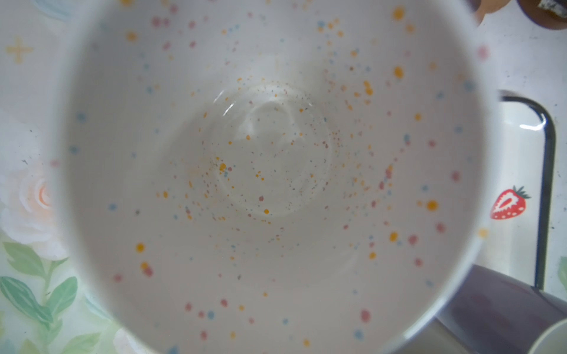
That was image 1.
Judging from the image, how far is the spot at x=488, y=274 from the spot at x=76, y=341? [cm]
42.4 cm
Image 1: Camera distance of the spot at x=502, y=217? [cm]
22.3 cm
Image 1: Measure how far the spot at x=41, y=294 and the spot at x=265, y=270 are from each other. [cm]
27.8 cm
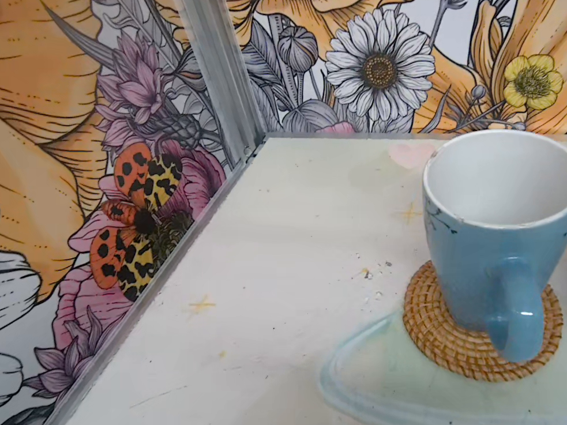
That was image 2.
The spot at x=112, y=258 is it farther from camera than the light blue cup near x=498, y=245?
yes
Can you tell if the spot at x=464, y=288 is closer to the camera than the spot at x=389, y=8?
yes
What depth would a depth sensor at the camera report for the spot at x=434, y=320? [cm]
25.4 cm
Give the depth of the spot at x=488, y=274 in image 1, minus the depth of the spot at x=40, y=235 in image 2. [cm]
-15.2 cm
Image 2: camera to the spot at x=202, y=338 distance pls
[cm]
30.8 cm
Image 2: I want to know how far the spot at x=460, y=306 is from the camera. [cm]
22.0 cm
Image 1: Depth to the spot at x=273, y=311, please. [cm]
6.9 cm
